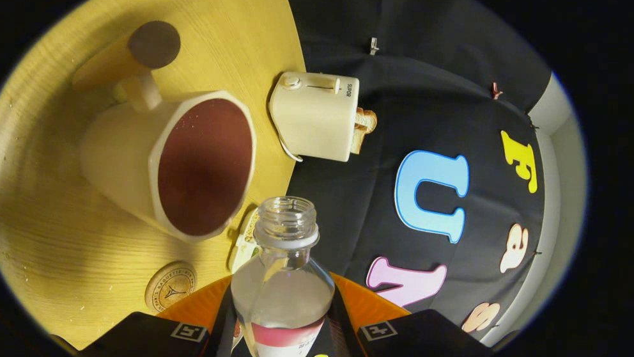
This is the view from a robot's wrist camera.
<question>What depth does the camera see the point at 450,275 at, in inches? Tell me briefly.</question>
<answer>The depth is 20.8in.</answer>
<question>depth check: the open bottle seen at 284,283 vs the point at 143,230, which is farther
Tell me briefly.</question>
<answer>The point at 143,230 lies farther out.</answer>
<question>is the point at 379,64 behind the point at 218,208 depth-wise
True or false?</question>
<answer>True</answer>
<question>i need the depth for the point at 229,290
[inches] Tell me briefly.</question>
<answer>I'd say 4.0in.</answer>
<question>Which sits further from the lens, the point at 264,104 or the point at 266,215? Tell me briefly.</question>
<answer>The point at 264,104, by depth.</answer>
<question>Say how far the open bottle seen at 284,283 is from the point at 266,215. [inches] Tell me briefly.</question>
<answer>The distance is about 1.7in.</answer>
